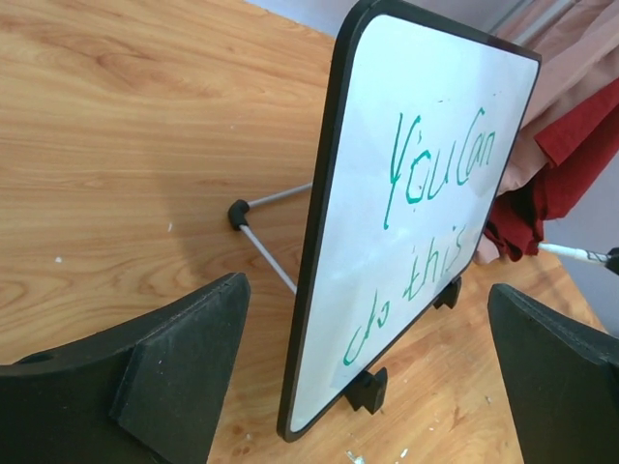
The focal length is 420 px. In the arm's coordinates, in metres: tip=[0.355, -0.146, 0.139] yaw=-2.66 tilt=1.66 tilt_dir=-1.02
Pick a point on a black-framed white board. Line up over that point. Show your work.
Black-framed white board: at (431, 84)
Going straight down, the gripper lands at: (300, 342)
Error right in the image: about -0.002 m
Error up in the image: about 0.088 m
Image right, in the arm's axes = (cos(yaw), sin(yaw)) = (cos(-2.66), sin(-2.66)) = (-0.886, -0.463)
Image up, in the arm's axes = (-sin(yaw), cos(yaw)) = (0.463, -0.886)
Move = error right * image right + error up * image up = -0.002 * (-0.886, -0.463) + 0.088 * (0.463, -0.886) = (0.043, -0.077) m
Goal = tip + move = (0.355, -0.146) + (0.043, -0.077) = (0.398, -0.223) m
Length of the move = sqrt(0.043^2 + (-0.077)^2) = 0.088 m
Lined up already (within 0.02 m)? 0.088 >= 0.02, so no
